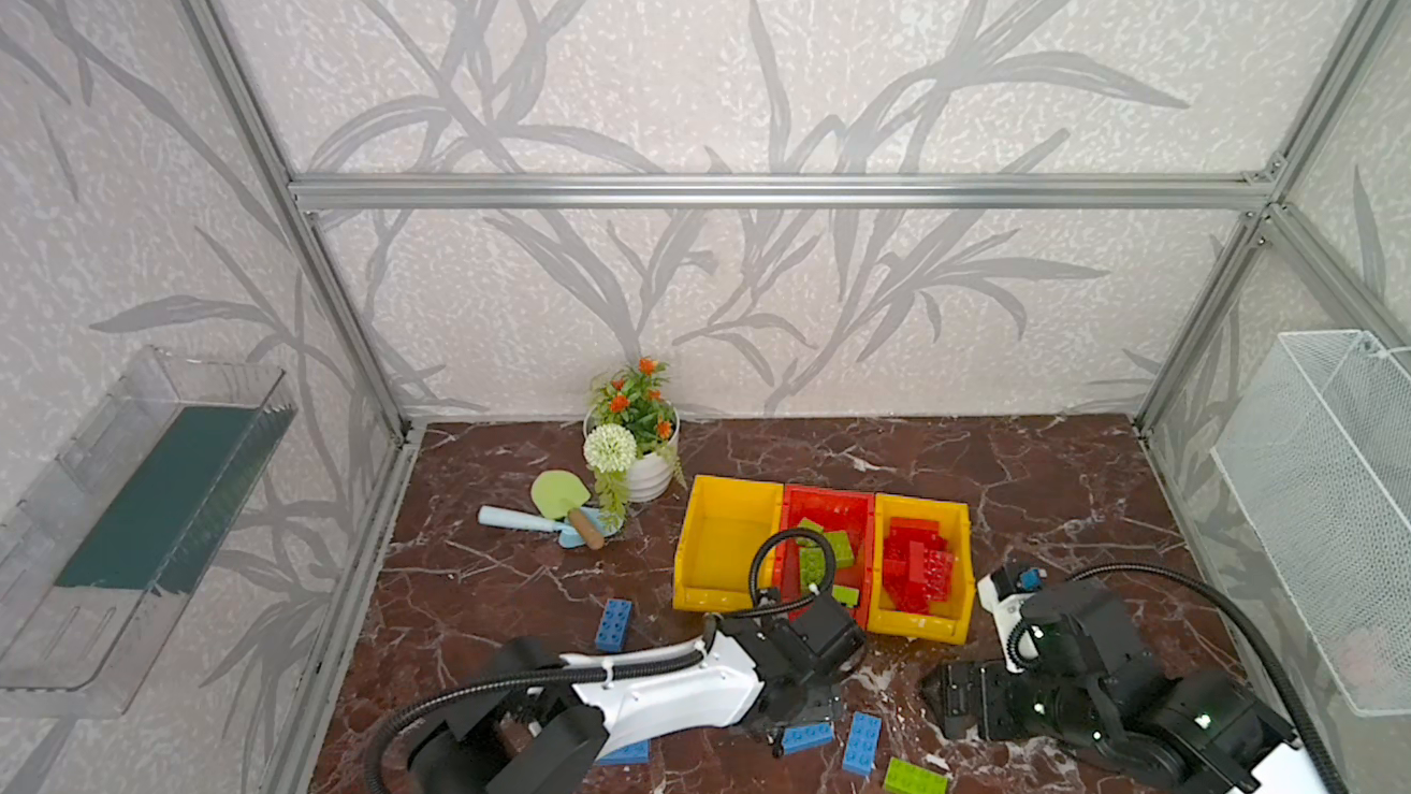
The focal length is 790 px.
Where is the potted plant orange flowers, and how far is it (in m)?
(631, 438), 1.010 m
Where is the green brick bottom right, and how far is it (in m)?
(906, 778), 0.866 m
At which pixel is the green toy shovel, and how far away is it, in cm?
(557, 495), 113.5 cm
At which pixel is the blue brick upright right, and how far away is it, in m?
(858, 758), 0.881 m
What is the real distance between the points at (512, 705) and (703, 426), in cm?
74.7
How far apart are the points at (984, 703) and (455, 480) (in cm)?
82.7
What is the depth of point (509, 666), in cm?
50.5
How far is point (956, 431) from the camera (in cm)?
122.5
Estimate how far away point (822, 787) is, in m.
0.88
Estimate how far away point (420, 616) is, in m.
1.02
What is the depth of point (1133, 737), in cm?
52.5
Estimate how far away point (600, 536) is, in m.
1.05
